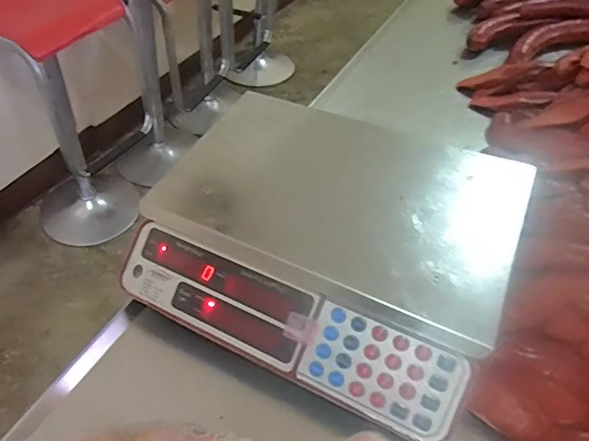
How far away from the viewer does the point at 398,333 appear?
44.9 cm

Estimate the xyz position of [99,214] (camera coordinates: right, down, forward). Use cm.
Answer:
(-68.7, -2.2, 159.2)

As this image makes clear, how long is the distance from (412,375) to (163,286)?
25.1cm

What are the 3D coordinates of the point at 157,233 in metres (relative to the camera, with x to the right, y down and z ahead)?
(-0.151, 0.014, 0.504)

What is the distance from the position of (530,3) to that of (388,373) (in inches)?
35.31

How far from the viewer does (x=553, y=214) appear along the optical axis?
609 mm

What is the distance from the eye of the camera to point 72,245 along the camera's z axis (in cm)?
153.4

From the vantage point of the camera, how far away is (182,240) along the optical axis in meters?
0.50

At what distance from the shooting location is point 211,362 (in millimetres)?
540

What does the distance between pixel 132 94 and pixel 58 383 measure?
1.55 meters

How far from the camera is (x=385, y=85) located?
0.90 m

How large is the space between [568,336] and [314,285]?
24.6 cm

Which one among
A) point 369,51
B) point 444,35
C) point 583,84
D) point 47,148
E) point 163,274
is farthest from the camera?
point 47,148

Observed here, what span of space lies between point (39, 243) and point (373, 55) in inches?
48.45

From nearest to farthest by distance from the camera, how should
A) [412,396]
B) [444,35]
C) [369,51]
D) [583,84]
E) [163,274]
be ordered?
[412,396]
[163,274]
[583,84]
[369,51]
[444,35]

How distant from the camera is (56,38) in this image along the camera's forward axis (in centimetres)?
113.9

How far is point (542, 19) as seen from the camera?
105.4 cm

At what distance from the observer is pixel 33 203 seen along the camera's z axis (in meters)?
1.64

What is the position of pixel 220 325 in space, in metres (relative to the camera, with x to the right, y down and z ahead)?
(-0.079, 0.107, 0.488)

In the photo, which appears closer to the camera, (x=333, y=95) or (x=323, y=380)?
(x=323, y=380)

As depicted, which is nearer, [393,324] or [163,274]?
[393,324]

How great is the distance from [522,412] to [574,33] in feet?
2.71

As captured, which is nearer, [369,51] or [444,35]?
[369,51]
